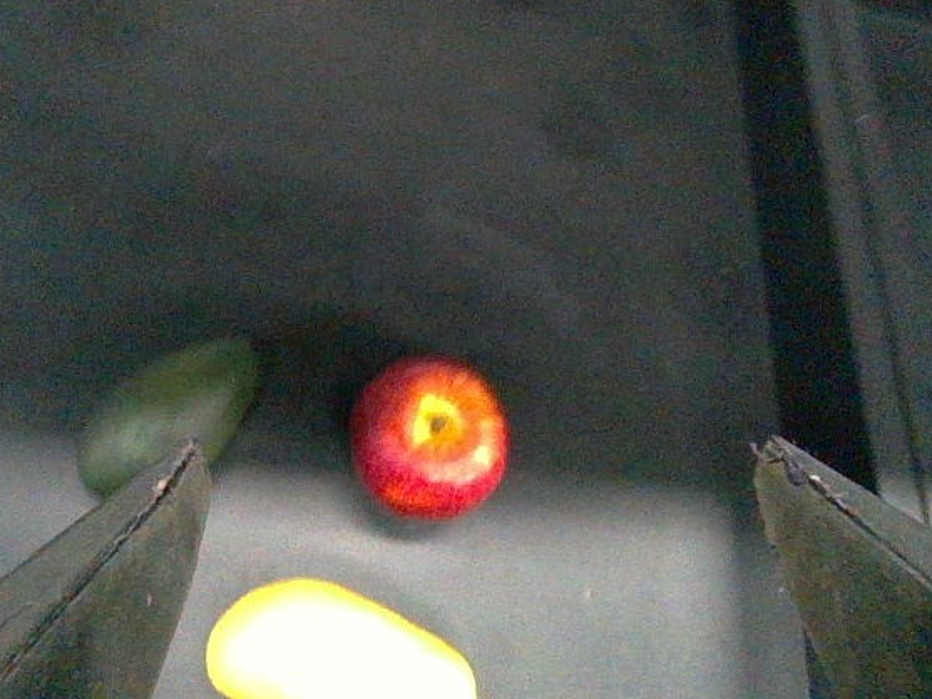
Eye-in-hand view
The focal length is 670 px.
Q: left/right + up/down from the gripper axis to the bright yellow mango
I need it in mm.
A: left 59; down 206
Q: From fingertips to the red apple, what's the distance (mm)?
A: 230
Q: what's the forward distance to the bright yellow mango from the fingertips along the gripper's pointing direction
I need it in mm.
A: 104
